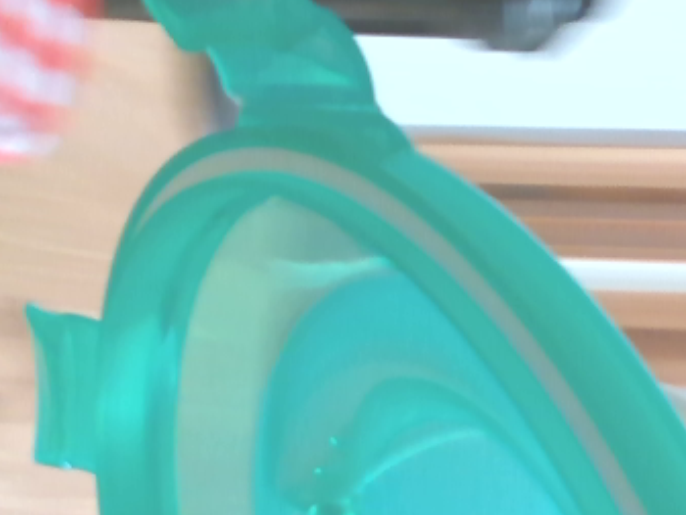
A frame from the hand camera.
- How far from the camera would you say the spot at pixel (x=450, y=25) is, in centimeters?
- Roughly 43.7 centimeters from the viewpoint.
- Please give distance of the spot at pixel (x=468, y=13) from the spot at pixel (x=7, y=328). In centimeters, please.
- My estimate is 21.6 centimeters.
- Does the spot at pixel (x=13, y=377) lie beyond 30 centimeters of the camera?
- yes
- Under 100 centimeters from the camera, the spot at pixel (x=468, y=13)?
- yes
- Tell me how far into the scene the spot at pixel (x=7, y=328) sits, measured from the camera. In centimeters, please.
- The camera is 49.3 centimeters from the spot at pixel (x=7, y=328).
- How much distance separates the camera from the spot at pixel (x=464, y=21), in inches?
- Depth: 17.0 inches.
